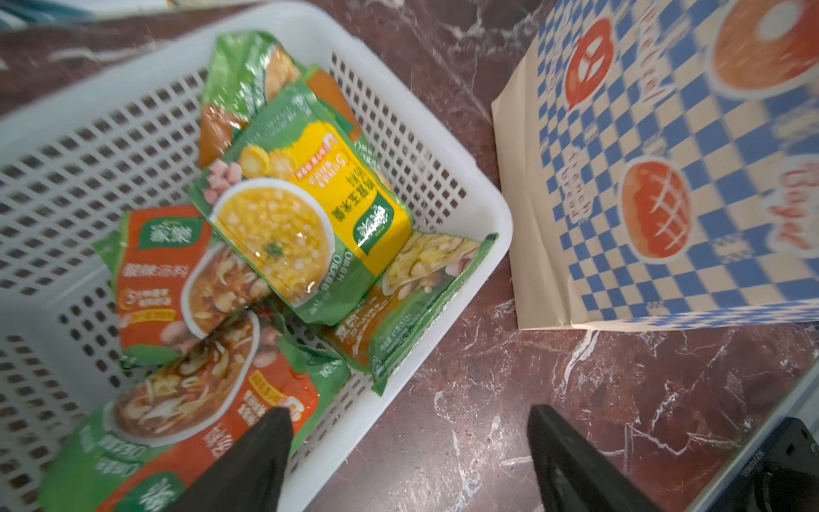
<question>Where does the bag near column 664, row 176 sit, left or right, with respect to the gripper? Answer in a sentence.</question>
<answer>With respect to the fingers, the bag near column 664, row 176 is located on the right.</answer>
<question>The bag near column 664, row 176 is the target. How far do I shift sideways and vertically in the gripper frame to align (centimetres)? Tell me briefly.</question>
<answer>Move the gripper 13.7 centimetres right and 5.4 centimetres up.</answer>
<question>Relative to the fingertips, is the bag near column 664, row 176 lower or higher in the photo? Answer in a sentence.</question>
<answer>In the photo, the bag near column 664, row 176 appears higher than the fingertips.</answer>
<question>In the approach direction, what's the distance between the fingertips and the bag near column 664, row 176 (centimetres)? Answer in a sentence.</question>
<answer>The gripper's remaining advance to be level with the bag near column 664, row 176 is 9.2 centimetres.</answer>
